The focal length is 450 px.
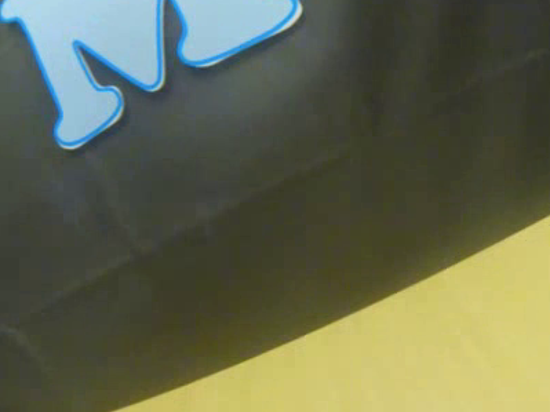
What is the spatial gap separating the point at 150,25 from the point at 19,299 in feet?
1.607

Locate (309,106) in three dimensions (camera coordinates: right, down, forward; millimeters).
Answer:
(38, -138, 529)

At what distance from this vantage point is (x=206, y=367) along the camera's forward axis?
63.6 centimetres

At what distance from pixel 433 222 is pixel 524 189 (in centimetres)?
15.3

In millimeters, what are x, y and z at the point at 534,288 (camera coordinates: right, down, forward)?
(267, 96, 395)

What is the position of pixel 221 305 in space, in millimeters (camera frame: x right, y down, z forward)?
(-79, 155, 607)

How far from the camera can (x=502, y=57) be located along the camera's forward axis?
0.516 metres

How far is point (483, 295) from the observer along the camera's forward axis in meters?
0.434

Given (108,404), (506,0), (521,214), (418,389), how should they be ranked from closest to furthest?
(418,389) < (506,0) < (521,214) < (108,404)

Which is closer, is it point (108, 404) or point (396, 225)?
point (396, 225)

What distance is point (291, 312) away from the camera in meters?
0.610

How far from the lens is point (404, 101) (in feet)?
1.742

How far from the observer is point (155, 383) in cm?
65.2

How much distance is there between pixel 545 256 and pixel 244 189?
0.378 metres

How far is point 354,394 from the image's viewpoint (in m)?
0.396

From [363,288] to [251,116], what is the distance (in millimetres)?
305

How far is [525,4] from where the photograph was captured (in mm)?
496

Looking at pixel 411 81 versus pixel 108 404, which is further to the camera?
pixel 108 404

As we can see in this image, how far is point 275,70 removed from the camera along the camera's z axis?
1.694 feet

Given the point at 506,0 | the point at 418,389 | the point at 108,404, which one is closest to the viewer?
the point at 418,389

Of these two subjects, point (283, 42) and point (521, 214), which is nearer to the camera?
point (283, 42)

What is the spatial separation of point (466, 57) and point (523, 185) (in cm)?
22.7

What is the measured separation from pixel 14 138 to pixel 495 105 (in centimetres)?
66.9
